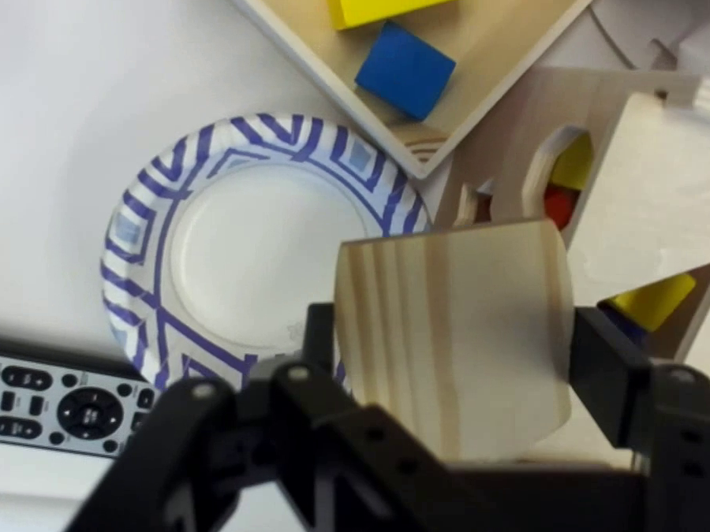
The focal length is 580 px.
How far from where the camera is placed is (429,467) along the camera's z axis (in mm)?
87

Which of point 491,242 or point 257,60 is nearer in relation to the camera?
point 491,242

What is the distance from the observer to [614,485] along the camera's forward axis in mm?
93

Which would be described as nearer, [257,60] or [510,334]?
[510,334]

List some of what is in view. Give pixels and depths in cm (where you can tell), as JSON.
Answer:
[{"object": "blue block", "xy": [405, 70], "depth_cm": 24.7}, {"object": "round bowl", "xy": [268, 254], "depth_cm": 28.1}, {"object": "pale yellowish wooden block", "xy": [452, 331], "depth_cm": 15.6}, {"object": "yellow block", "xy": [394, 2]}, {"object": "open wooden tray", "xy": [519, 16], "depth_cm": 26.1}]

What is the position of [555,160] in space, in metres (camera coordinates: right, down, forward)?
(0.081, -0.043, 0.236)

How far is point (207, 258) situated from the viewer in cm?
27.6

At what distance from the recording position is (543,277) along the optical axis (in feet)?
0.517

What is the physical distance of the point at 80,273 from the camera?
27.1 centimetres

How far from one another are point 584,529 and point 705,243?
156mm

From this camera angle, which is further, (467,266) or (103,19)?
(103,19)

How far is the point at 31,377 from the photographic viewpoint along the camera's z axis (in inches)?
10.26

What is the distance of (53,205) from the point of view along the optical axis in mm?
258

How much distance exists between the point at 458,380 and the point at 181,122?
174 mm

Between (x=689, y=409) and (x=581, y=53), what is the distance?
226 mm

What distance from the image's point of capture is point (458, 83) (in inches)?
10.21

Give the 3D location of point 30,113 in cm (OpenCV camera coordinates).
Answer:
(-13.8, -6.5, 24.3)

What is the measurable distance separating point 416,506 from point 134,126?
227mm
